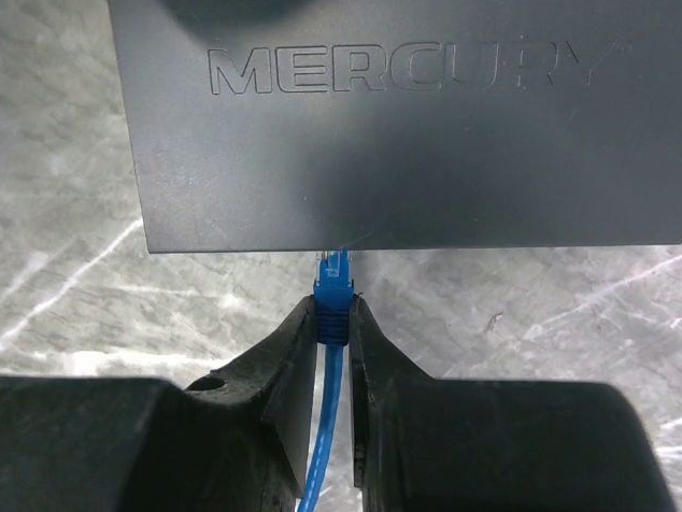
<question>between the charcoal switch at (405,116) and the plug at (332,288) which is further from camera</question>
<answer>Probably the plug.</answer>
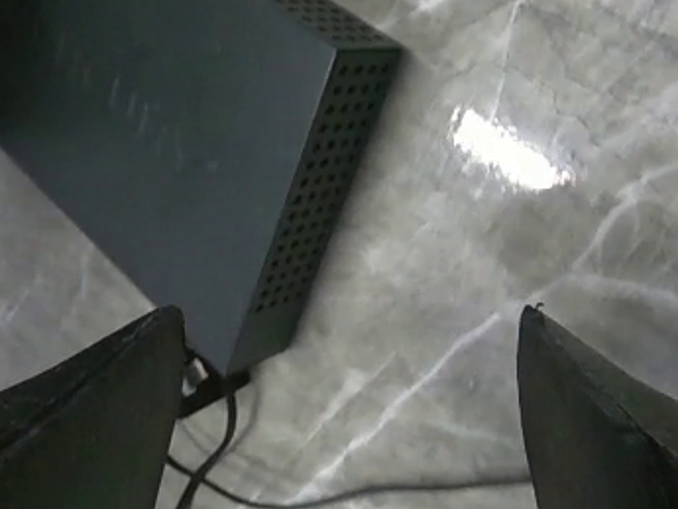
<question>between pixel (73,57) and pixel (266,177) which is further from camera</question>
<answer>Probably pixel (73,57).</answer>
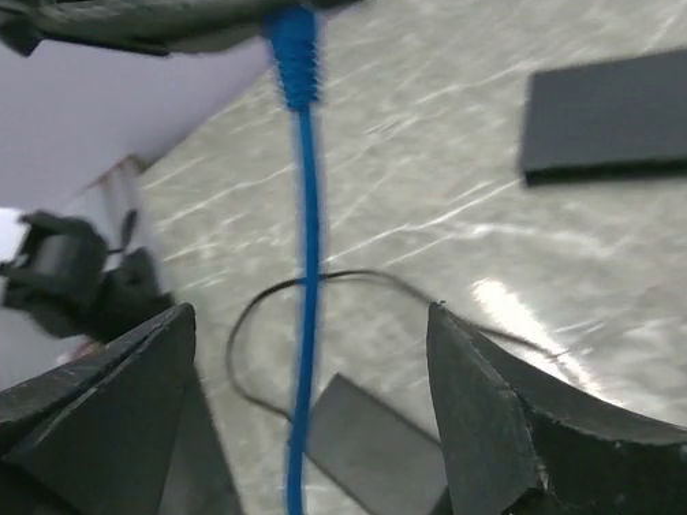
<question>between pixel (141,167) and the dark slab at (638,104) which is further from camera</question>
<answer>Probably pixel (141,167).</answer>
